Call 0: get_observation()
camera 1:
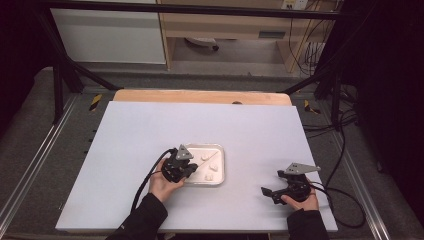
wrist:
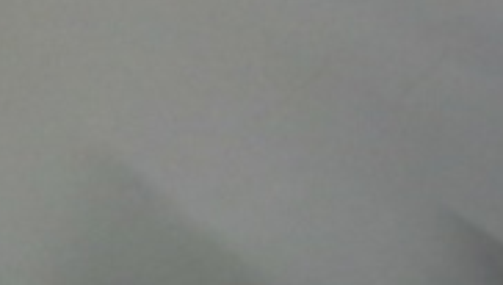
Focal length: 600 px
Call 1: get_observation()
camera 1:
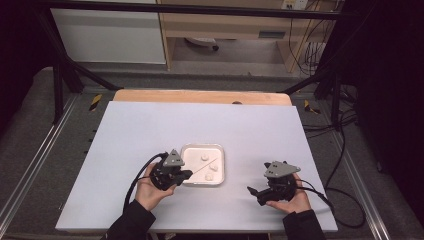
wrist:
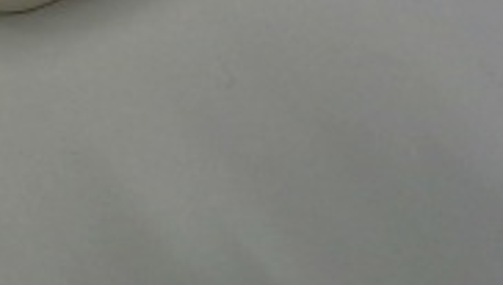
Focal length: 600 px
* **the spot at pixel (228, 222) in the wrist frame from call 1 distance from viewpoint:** 15.5 cm
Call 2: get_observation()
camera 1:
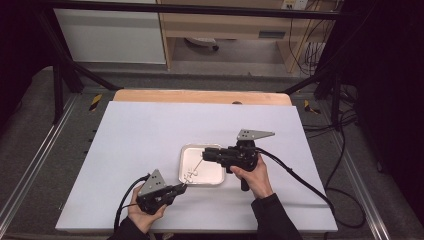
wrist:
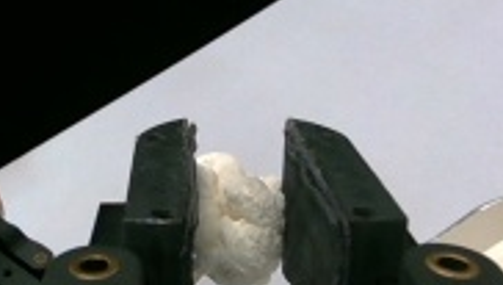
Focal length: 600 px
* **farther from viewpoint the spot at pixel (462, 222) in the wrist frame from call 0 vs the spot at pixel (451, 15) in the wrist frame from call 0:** The spot at pixel (451, 15) in the wrist frame from call 0
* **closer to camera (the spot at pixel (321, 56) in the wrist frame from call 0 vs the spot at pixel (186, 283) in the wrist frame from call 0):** The spot at pixel (186, 283) in the wrist frame from call 0
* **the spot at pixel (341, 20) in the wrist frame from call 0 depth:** 14.1 cm
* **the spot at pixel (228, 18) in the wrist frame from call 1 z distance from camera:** 19.2 cm
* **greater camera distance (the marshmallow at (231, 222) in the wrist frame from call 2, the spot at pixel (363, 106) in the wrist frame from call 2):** The spot at pixel (363, 106) in the wrist frame from call 2
